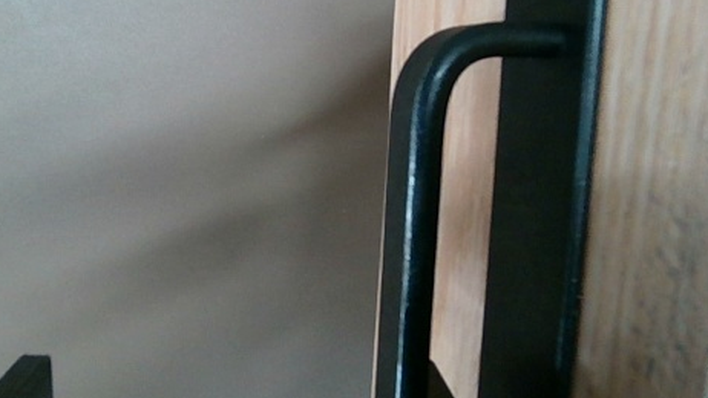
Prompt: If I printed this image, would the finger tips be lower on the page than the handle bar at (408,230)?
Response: Yes

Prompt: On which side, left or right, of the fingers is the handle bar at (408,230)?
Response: Right

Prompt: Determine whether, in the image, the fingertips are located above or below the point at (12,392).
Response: Above

